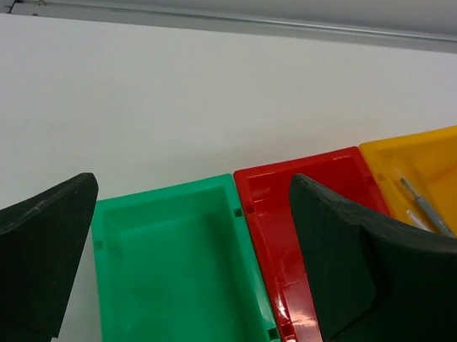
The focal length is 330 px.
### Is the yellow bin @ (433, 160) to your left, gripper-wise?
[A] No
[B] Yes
[A]

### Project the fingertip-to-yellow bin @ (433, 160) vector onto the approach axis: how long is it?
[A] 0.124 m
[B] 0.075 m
[A]

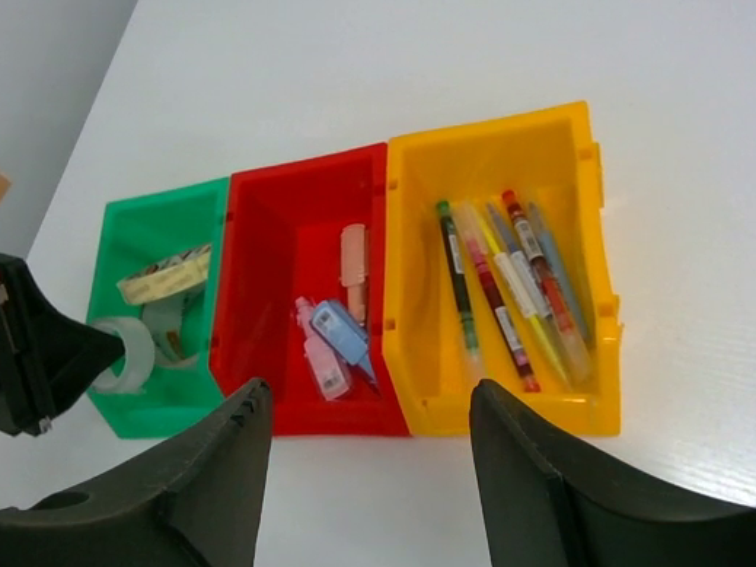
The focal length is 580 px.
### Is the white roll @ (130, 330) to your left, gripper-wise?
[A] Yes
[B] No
[A]

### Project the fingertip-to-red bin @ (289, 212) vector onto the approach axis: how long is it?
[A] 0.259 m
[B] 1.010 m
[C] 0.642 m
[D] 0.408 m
[A]

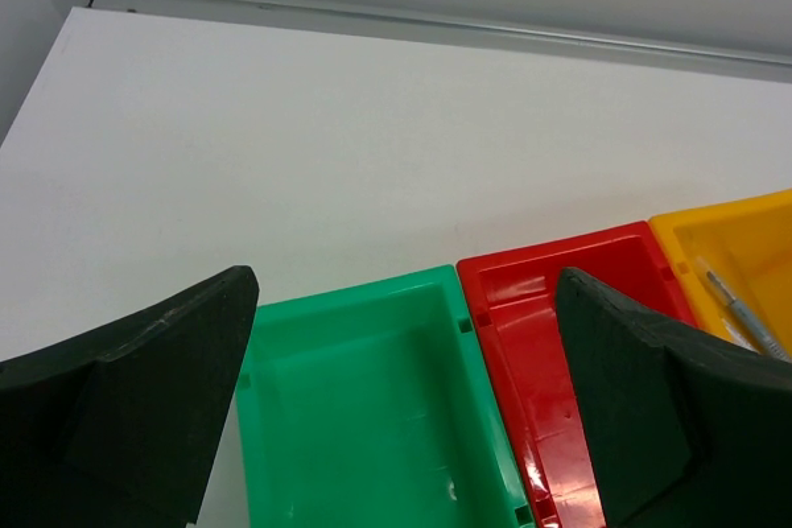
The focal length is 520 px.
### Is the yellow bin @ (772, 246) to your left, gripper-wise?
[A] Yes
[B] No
[B]

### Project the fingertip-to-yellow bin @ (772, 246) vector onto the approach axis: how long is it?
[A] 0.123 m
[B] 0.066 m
[A]

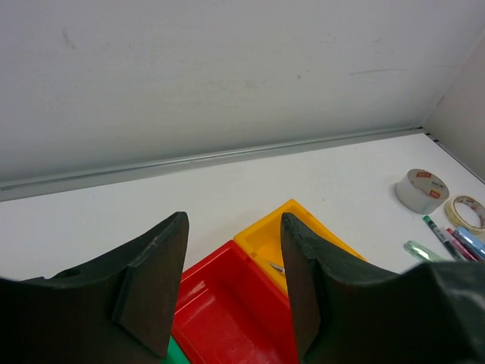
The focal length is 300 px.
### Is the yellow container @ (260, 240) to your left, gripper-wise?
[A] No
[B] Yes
[A]

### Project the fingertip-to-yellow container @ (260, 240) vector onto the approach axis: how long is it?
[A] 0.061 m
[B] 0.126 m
[B]

